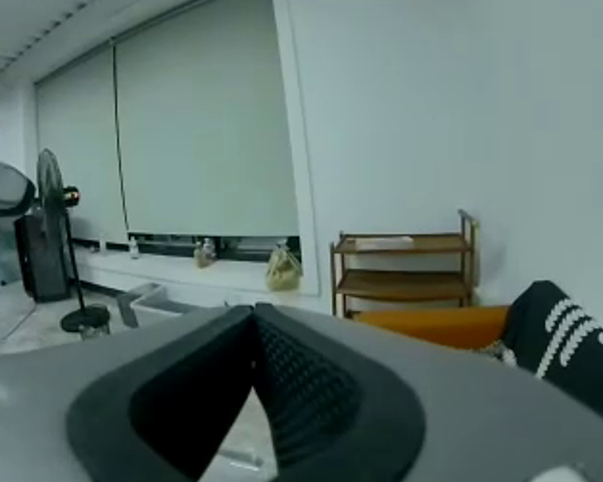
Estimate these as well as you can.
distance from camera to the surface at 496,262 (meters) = 1.39
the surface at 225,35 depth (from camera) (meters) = 1.70
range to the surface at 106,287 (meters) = 2.50
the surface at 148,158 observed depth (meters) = 2.19
